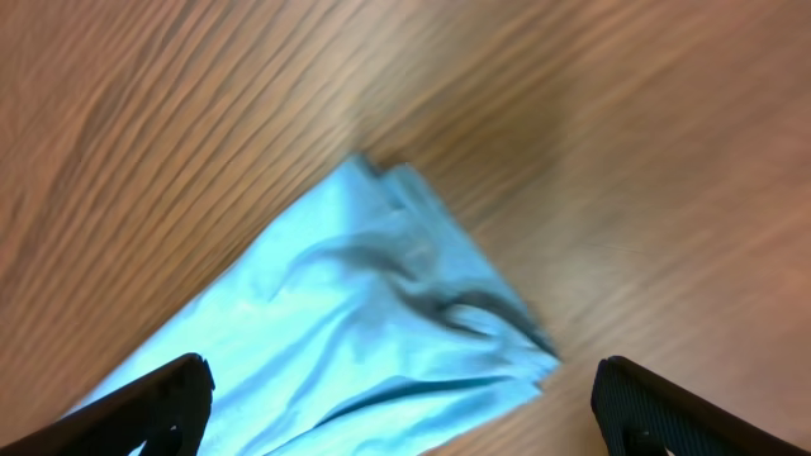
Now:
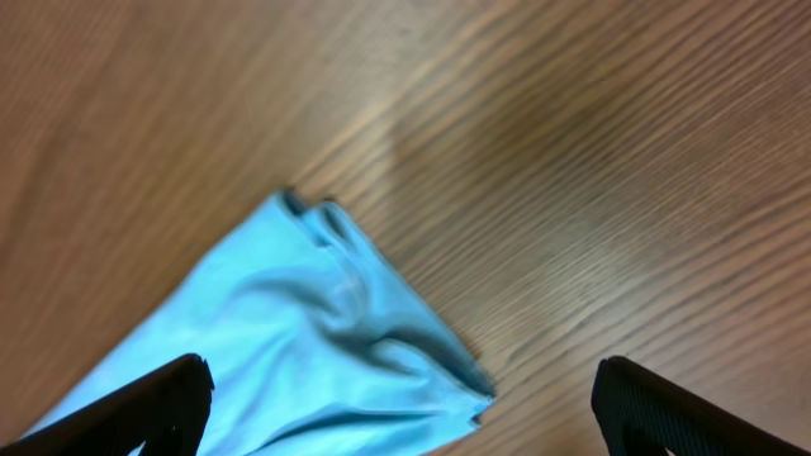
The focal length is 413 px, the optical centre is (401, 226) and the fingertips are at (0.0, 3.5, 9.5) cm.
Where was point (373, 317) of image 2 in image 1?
[443, 282]
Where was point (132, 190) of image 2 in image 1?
[191, 156]
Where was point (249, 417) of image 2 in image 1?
[305, 395]
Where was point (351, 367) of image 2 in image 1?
[420, 335]
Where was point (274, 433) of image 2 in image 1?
[330, 411]
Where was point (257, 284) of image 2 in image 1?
[325, 251]
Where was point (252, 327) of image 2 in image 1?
[317, 297]
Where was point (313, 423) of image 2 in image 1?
[372, 398]
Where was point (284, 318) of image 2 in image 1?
[352, 286]
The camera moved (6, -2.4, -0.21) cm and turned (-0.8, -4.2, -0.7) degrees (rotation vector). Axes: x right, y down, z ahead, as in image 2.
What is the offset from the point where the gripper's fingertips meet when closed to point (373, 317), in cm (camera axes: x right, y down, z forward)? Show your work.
Match in image 1: (443, 282)
Lens distortion: small
Corrected for the turn = (443, 282) rotated by (0.8, 4.2, 0.7) degrees = (473, 277)
Parallax in x = 473 - 373 = 100 px
Pixels from centre = 473 - 401 = 72 px
Depth = (focal length * move right - pixels from centre * move ahead) / parallax = (413 * 6 - 72 * (-0.21)) / 100 = (2478 - (-15.12)) / 100 = 2493.12 / 100 = 24.9 cm
Right of the camera = (x - centre x) * depth / focal length = (373 - 401) * 24.9 / 413 = -1.7 cm
Down from the camera = (y - centre y) * depth / focal length = (317 - 226) * 24.9 / 413 = 5.5 cm
From the fingertips = (right, down, depth) - fingertips = (-1.7, 5.5, 24.9) - (0.0, 3.5, 9.5) = (-1.7, 2.0, 15.4) cm
Between the fingers? no
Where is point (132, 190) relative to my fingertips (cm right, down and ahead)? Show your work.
Match in image 1: (191, 156)
Lens distortion: small
Corrected for the turn = (191, 156) rotated by (0.8, 4.2, 0.7) degrees = (228, 150)
Parallax in x = 228 - 132 = 96 px
Pixels from centre = 228 - 401 = -173 px
Depth = (focal length * move right - pixels from centre * move ahead) / parallax = (413 * 6 - (-173) * (-0.21)) / 96 = (2478 - 36.33) / 96 = 2441.67 / 96 = 25.4 cm
Right of the camera ≈ -16.8 cm
Down from the camera ≈ -2.2 cm
From the fingertips = (right, down, depth) - fingertips = (-16.8, -2.2, 25.4) - (0.0, 3.5, 9.5) = (-16.8, -5.7, 15.9) cm
Between the fingers? no
